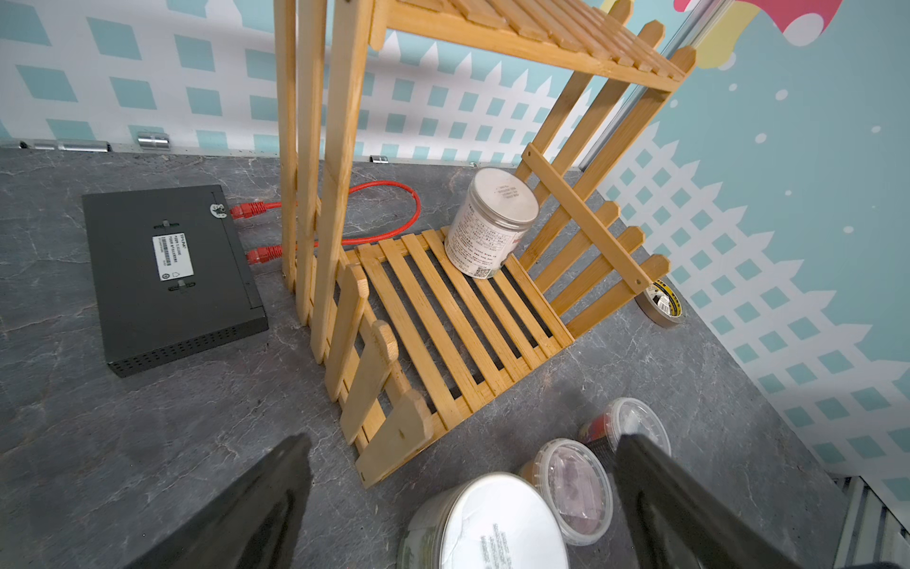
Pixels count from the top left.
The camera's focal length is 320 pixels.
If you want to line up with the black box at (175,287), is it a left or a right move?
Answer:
That's left.
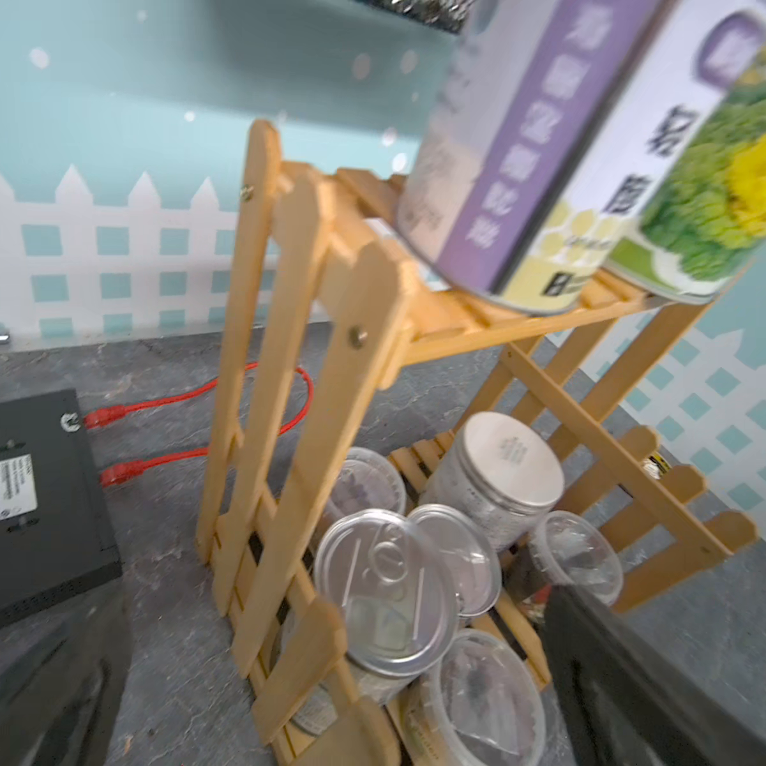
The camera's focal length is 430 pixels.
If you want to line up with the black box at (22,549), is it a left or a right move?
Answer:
That's left.
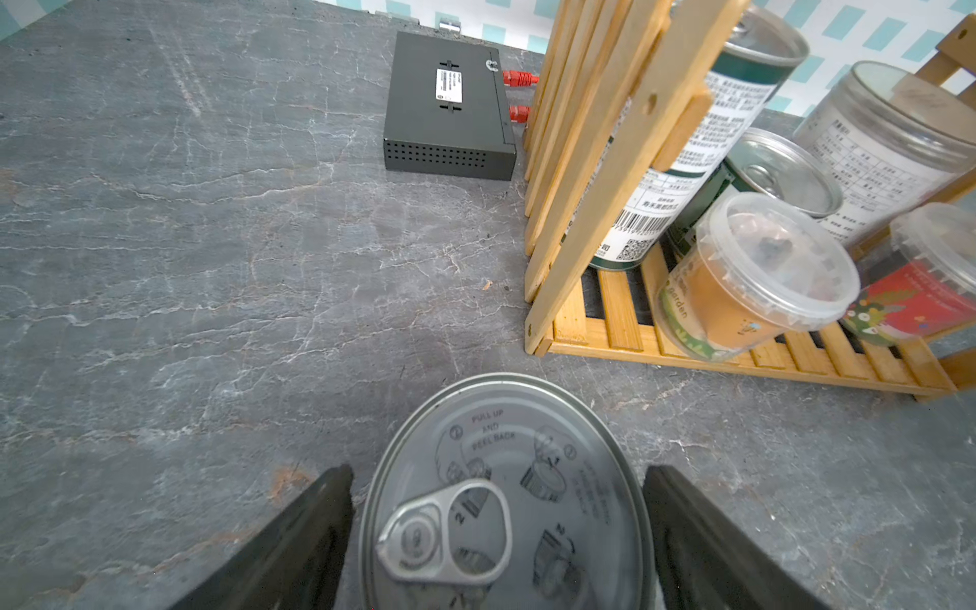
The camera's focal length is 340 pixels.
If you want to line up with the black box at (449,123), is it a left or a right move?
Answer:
That's left.
